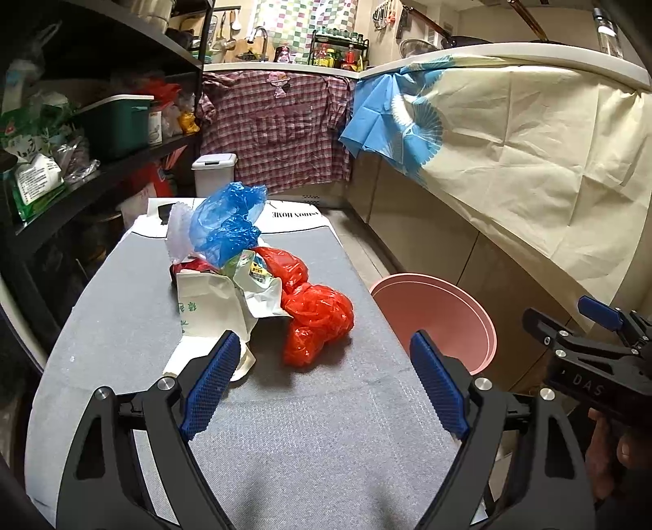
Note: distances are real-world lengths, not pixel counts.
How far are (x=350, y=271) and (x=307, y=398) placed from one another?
0.217 meters

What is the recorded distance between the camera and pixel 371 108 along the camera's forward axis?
2.777 ft

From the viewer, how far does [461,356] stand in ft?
1.406

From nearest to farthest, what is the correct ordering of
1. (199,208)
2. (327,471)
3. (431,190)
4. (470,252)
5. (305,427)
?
(327,471) → (305,427) → (199,208) → (470,252) → (431,190)

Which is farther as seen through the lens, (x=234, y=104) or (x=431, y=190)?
(x=234, y=104)

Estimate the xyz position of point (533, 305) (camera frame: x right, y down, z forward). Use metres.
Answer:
(0.396, 0.076, 0.354)

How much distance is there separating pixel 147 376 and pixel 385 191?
953 mm

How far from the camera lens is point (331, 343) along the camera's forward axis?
0.909 feet

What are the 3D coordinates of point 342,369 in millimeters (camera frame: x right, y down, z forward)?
(17, 110, 248)

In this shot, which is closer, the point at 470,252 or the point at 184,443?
the point at 184,443

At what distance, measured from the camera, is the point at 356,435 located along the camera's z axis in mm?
185

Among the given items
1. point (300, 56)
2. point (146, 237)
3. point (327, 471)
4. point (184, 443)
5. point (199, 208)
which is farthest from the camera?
point (300, 56)

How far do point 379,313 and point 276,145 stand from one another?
112.6 cm

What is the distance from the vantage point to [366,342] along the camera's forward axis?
0.278 meters

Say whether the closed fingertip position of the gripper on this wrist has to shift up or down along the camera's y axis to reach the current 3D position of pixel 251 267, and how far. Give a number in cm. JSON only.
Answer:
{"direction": "up", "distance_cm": 3.3}

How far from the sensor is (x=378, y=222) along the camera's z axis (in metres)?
1.025

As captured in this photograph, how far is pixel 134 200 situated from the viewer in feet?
1.773

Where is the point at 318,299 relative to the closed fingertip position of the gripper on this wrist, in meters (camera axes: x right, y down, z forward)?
(-0.008, 0.000, 0.125)

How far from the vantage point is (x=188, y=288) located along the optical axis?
24.5cm

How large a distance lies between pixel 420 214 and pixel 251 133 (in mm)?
906

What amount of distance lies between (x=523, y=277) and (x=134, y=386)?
2.053 feet

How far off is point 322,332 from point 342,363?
0.045m

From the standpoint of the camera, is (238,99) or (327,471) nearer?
(327,471)

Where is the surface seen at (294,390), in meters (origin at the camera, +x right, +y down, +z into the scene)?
(-0.031, 0.122, 0.222)

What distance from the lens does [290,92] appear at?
101.9 cm

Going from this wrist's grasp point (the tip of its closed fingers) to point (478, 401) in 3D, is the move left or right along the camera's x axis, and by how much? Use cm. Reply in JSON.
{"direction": "right", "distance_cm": 4.8}

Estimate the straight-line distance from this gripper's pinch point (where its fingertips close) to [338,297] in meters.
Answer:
0.136
